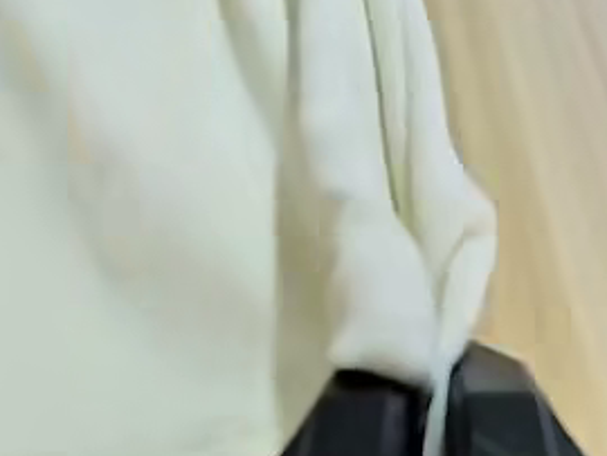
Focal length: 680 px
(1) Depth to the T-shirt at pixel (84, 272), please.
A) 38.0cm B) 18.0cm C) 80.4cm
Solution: B
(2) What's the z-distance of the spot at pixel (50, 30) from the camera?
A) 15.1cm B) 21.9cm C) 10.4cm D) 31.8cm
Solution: B
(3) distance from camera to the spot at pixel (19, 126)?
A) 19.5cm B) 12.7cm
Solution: A
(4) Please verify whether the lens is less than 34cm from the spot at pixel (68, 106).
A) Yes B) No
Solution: A
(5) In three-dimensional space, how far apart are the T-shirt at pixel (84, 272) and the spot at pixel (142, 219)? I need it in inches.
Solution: 0.9in
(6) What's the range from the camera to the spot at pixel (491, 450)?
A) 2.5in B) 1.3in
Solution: A
